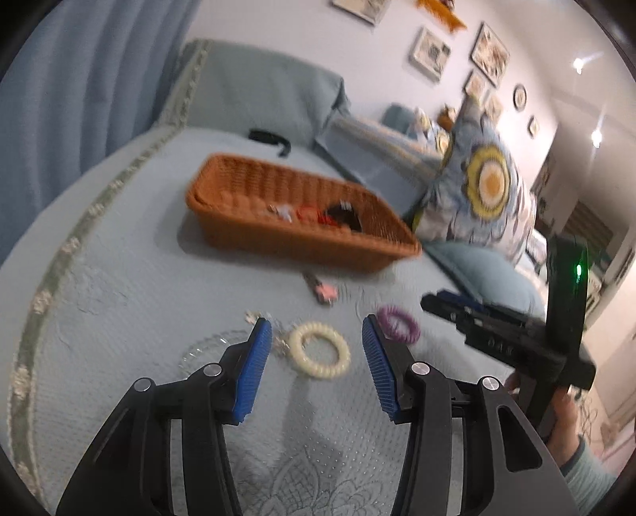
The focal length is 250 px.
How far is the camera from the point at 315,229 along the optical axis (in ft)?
0.796

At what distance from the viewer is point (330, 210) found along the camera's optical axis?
323 mm

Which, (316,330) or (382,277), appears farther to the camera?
(382,277)

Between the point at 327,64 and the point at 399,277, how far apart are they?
1291 millimetres

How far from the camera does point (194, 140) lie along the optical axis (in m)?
0.636

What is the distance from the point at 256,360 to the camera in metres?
0.085

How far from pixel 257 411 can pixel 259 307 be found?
0.098 meters

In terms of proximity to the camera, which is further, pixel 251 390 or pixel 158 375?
pixel 158 375

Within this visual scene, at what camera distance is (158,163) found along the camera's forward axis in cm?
40.5

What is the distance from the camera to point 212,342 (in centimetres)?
17.4

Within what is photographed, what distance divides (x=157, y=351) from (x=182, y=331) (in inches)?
1.12

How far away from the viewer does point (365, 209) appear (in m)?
0.427

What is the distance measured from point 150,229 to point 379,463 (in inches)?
13.13

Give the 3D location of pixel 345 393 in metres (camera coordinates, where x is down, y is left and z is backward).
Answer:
(0.107, -0.023, -0.178)

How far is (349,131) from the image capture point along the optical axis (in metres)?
0.913

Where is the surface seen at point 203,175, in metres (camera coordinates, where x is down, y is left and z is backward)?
(-0.102, 0.133, -0.252)

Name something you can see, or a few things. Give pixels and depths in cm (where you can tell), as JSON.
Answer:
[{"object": "purple coil ring", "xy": [399, 323]}, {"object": "wicker basket", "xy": [278, 242], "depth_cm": 25.8}, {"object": "pink charm", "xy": [324, 292], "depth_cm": 25.0}, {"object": "cream coil ring", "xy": [320, 355]}]

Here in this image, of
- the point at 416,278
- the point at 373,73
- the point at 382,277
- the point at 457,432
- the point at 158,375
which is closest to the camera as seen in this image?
the point at 158,375
